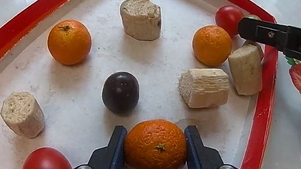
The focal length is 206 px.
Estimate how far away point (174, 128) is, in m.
0.109
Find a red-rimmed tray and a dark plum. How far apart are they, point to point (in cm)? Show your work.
Red-rimmed tray: at (41, 3), depth: about 15.3 cm
Dark plum: at (120, 92), depth: about 12.5 cm
Gap across the image: about 11.0 cm
Depth gap = 15.3 - 12.5 = 2.8 cm
Total distance = sqrt(gap across the image^2 + depth gap^2) = sqrt(11.0^2 + 2.8^2) = 11.4 cm
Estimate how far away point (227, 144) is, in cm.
14.0
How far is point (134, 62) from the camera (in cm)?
16.6
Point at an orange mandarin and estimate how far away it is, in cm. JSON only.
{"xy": [155, 149], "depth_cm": 9.9}
